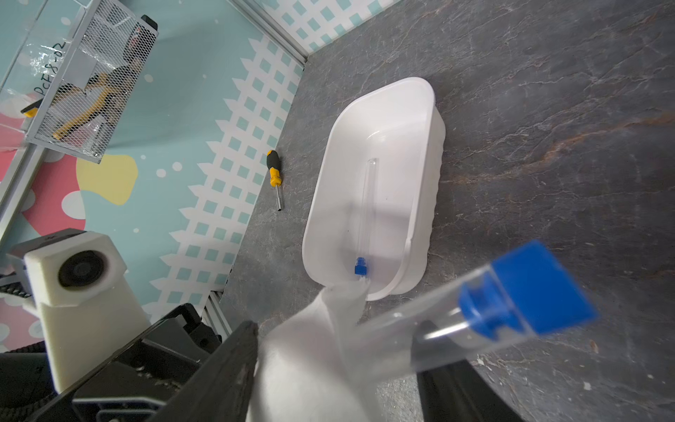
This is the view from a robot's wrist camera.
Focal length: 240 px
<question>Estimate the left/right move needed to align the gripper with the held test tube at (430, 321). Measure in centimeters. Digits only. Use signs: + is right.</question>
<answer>3.0</answer>
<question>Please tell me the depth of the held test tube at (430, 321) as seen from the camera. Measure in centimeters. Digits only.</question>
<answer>7.3</answer>
